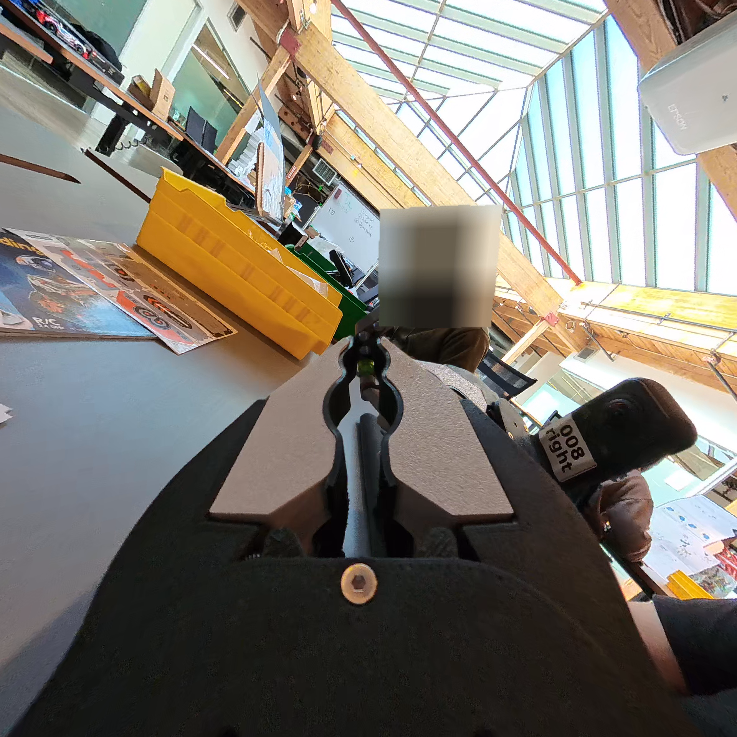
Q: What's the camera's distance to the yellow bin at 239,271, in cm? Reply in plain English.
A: Maybe 42.1 cm.
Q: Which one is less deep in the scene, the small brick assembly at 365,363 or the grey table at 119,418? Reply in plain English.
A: The small brick assembly is the nearer one.
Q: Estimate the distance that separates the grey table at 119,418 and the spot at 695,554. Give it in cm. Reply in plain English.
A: Somewhere around 269.8 cm.
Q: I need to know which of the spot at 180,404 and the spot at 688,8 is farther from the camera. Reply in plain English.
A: The more distant is the spot at 688,8.
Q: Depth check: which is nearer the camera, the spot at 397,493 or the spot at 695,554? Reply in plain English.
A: It's the spot at 397,493.
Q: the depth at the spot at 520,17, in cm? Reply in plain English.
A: 462.5 cm.
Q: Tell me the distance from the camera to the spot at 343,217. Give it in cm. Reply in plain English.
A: I'd estimate 366.1 cm.
